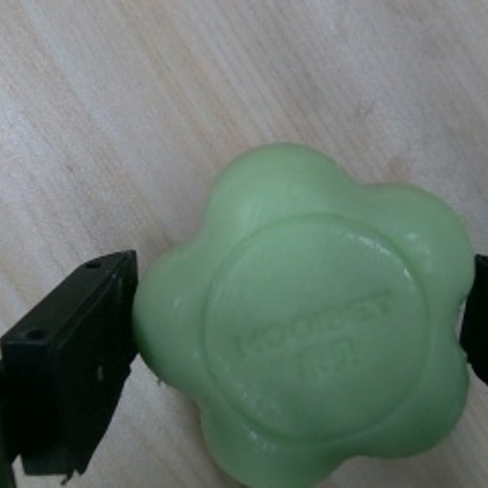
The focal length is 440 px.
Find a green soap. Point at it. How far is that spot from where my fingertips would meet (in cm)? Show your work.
Where the fingertips would meet: pixel (292, 269), depth ≈ 11.2 cm
Green soap: pixel (297, 306), depth ≈ 7.4 cm
Forward = object depth - fingertip depth = 7.4 - 11.2 = -3.8 cm
Right of the fingertips ≈ -0.2 cm
Down from the fingertips ≈ 0.4 cm
Straight-line distance = sqrt(forward^2 + right^2 + down^2) = sqrt((-3.8)^2 + (-0.2)^2 + 0.4^2) = 3.8 cm
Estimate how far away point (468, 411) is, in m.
0.113
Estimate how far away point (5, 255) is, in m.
0.108
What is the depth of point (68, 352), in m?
0.064
